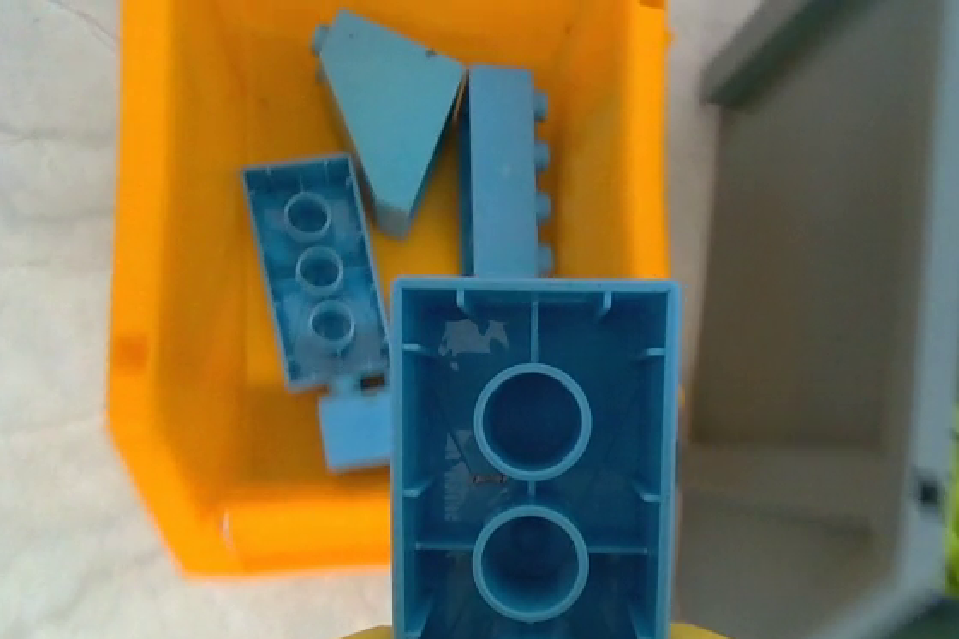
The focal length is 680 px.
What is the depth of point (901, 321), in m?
0.14
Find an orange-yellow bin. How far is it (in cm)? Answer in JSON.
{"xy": [220, 446], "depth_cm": 17.5}
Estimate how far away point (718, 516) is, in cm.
21.0
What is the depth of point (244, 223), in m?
0.19
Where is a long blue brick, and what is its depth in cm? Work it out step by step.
Position in the image: (536, 384)
Endpoints: (394, 549), (672, 549)
Size in pixels = 672 - 394 = 278 px
True size ~ 3.2 cm
Depth = focal length * true size / size in pixels = 680 * 3.2 / 278 = 7.8 cm
